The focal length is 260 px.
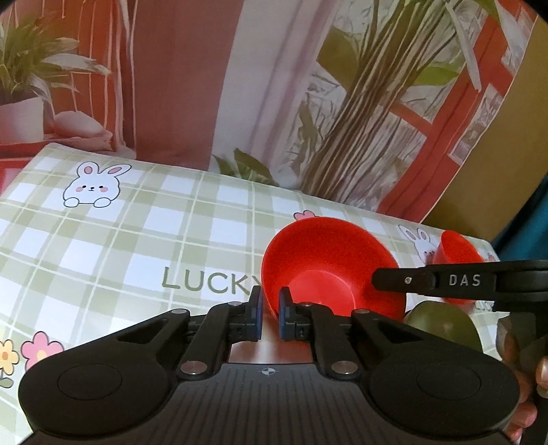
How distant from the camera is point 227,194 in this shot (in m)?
0.281

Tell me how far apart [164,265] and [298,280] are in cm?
11.0

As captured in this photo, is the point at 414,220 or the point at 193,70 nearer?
the point at 193,70

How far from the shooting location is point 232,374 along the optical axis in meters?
0.056

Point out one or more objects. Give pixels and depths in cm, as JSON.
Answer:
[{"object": "round red plastic bowl", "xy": [329, 270], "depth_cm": 21.5}]

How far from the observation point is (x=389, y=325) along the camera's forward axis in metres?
0.078

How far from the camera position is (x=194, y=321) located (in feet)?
0.290

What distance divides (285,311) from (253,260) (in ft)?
0.395

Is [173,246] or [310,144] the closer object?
[173,246]

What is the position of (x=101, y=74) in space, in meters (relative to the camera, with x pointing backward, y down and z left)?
(-0.202, -0.176, 0.189)

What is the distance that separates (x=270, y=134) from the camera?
0.985ft

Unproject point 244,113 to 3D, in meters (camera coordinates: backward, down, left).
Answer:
(-0.276, -0.134, 0.027)

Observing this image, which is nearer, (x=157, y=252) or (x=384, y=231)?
(x=157, y=252)

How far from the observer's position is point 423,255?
30.8 cm

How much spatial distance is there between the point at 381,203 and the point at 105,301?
389 mm

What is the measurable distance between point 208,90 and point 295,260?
8.02 inches

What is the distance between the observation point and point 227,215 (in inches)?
10.07

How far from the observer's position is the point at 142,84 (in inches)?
8.99
